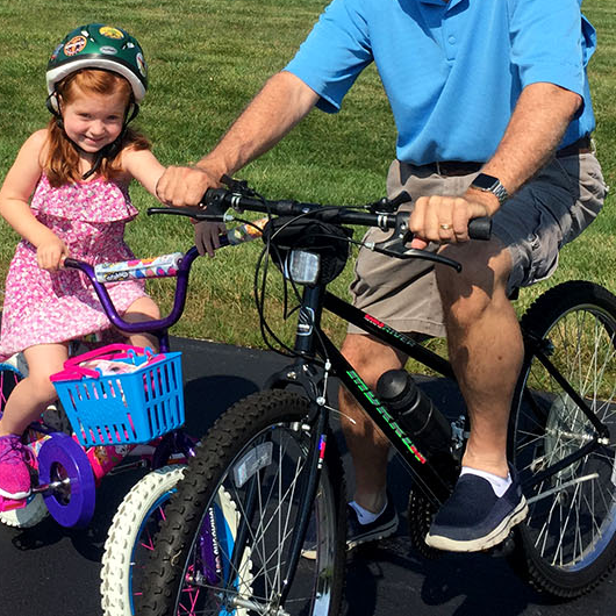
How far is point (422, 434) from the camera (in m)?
3.457
